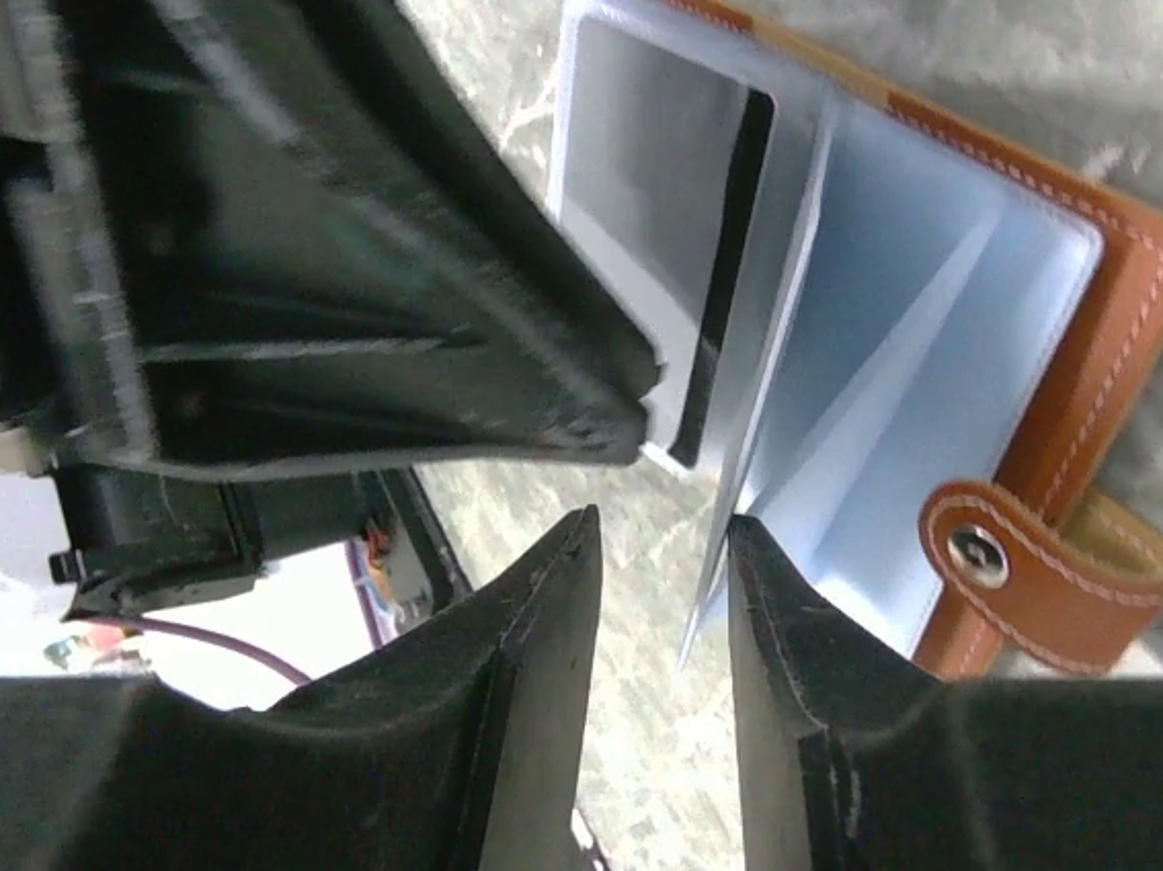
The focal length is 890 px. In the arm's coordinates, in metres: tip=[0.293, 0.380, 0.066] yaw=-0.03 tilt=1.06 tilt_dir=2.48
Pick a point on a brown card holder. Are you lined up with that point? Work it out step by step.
Brown card holder: at (1057, 566)
Where the gripper would land if it went straight down: (843, 475)
Offset right in the image ≈ 0.052 m
Offset up in the image ≈ 0.006 m (as if seen from straight overhead; perspective puts the point's pixel below the landing spot)
Image right, in the arm's axes = (cos(yaw), sin(yaw)) = (cos(-0.03), sin(-0.03)) = (1.000, -0.030)
Image up, in the arm's axes = (-sin(yaw), cos(yaw)) = (0.030, 1.000)
Move = offset right * image right + offset up * image up = 0.052 * (1.000, -0.030) + 0.006 * (0.030, 1.000) = (0.052, 0.004) m
New position = tip + move = (0.293, 0.380) + (0.052, 0.004) = (0.345, 0.384) m
Length of the move = sqrt(0.052^2 + 0.004^2) = 0.052 m
Lined up (within 0.02 m)? 0.052 >= 0.02, so no
